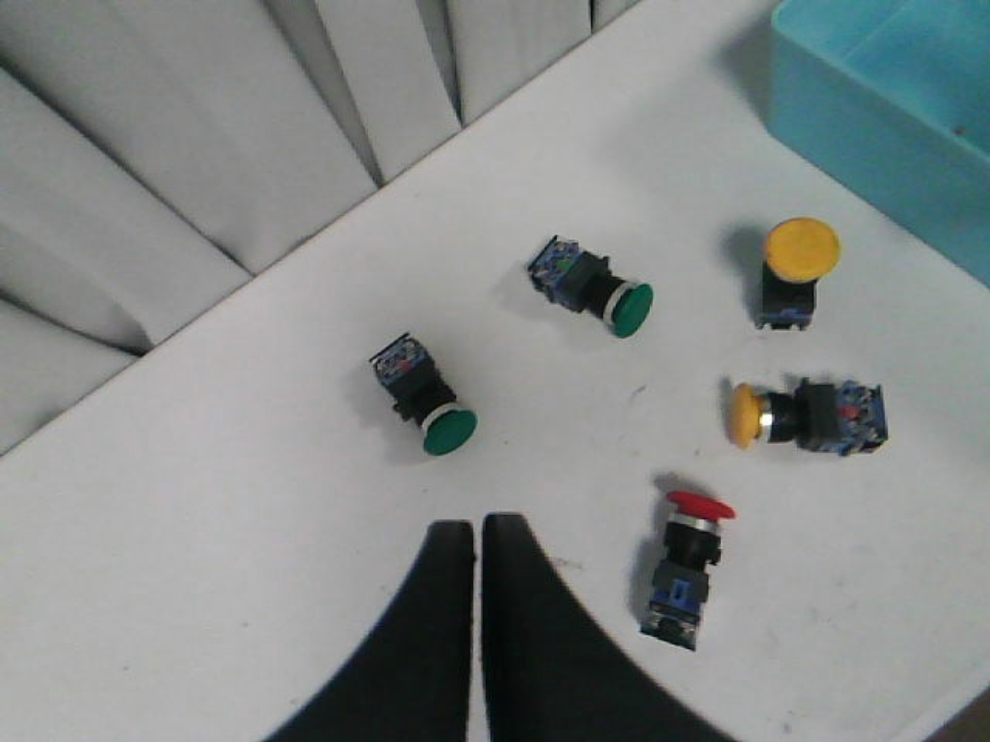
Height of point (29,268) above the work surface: 0.153 metres
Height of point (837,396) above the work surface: 0.033 metres
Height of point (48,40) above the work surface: 0.258 metres
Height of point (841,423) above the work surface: 0.032 metres
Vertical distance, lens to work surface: 0.477 metres
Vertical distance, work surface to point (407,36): 0.139 metres
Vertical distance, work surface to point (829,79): 0.091 metres
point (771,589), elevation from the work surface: 0.000 metres
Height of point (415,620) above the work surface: 0.395 metres
